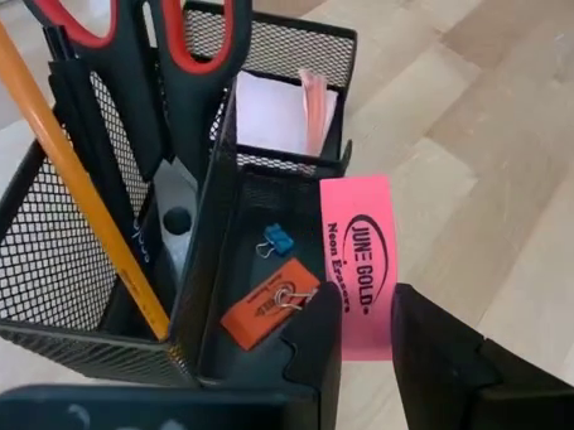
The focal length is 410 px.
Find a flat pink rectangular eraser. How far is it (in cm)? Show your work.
Position in the image: (358, 262)
Edges: (355, 177), (367, 360)
Span in the image = √((367 - 355)² + (360 - 177)²) = 183 px
Physical span ≈ 5.1 cm
Distance from the camera = focal length · physical span / span in the image = 410 · 5.1 / 183 = 11.4 cm
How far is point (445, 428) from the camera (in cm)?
6.6
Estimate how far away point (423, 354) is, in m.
0.07
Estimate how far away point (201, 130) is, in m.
0.14
